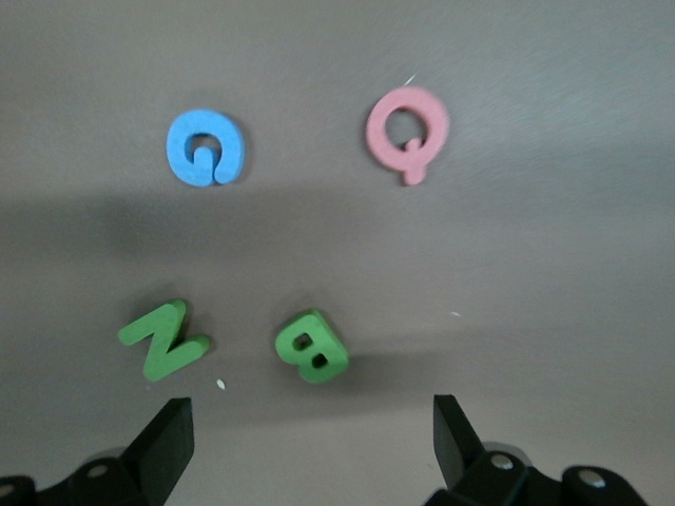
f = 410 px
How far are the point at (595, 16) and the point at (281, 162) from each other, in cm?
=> Somewhere around 14.0cm.
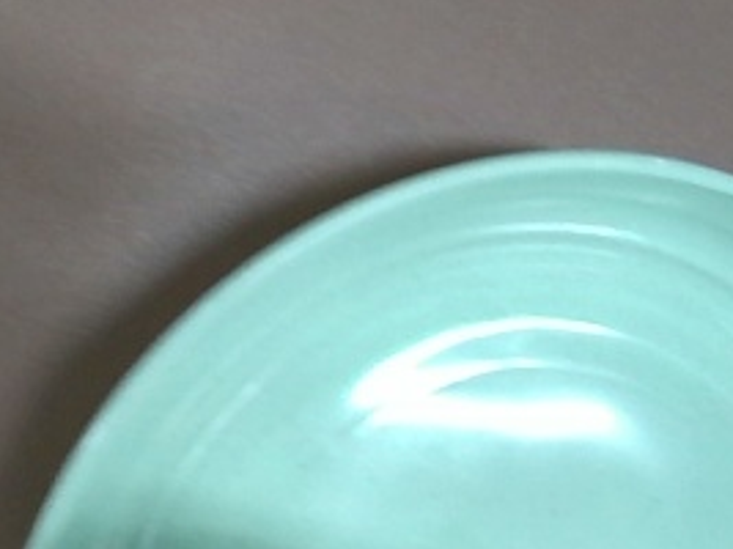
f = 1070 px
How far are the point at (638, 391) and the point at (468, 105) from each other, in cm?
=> Somewhere around 6.2cm.
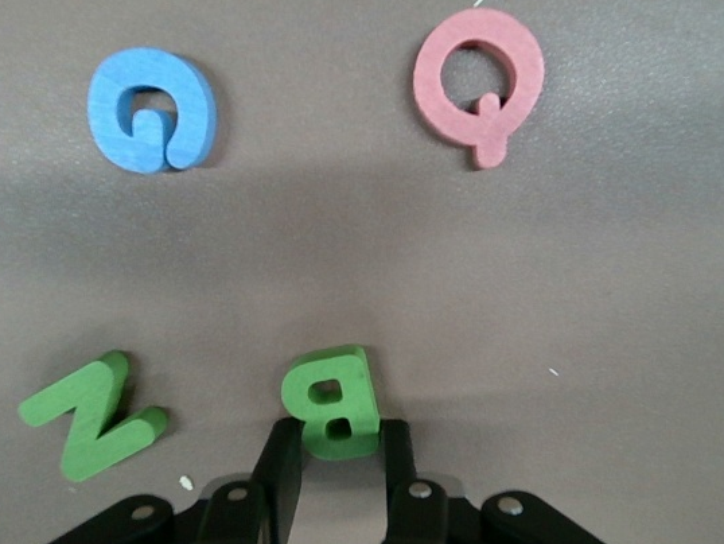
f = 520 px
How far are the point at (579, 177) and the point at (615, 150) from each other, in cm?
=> Somewhere around 1.2cm.
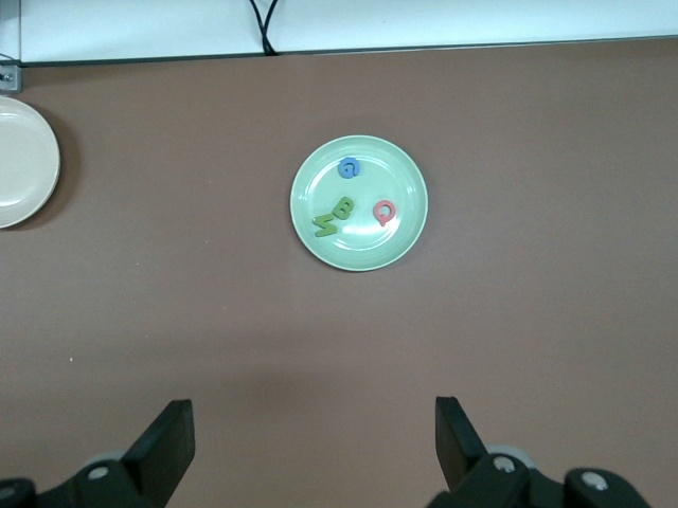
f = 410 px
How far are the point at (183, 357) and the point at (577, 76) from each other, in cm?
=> Somewhere around 73.5cm.
